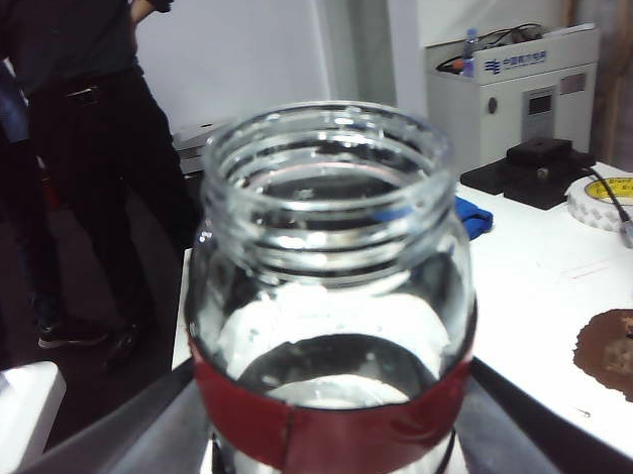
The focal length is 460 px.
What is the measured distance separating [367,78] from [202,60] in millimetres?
1237

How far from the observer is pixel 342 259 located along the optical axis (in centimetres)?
7.6

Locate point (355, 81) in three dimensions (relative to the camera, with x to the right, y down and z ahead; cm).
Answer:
(30.7, -121.6, 357.3)

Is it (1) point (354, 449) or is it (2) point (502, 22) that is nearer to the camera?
(1) point (354, 449)

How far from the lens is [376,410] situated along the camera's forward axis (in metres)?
0.07

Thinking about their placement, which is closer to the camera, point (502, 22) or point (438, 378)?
point (438, 378)

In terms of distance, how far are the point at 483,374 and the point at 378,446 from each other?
26 millimetres

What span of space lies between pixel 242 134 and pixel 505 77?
1.77 metres

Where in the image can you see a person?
[87, 145]

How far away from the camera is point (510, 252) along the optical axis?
510mm

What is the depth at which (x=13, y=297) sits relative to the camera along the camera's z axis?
2.15 m

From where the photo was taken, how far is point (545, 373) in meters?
0.35

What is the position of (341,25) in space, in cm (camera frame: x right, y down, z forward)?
(18.5, -154.7, 336.2)

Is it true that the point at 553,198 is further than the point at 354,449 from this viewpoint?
Yes

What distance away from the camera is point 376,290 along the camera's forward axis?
8.0cm

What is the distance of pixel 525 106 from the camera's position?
1696mm

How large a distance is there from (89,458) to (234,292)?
0.03 metres

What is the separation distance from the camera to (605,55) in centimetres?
179.4
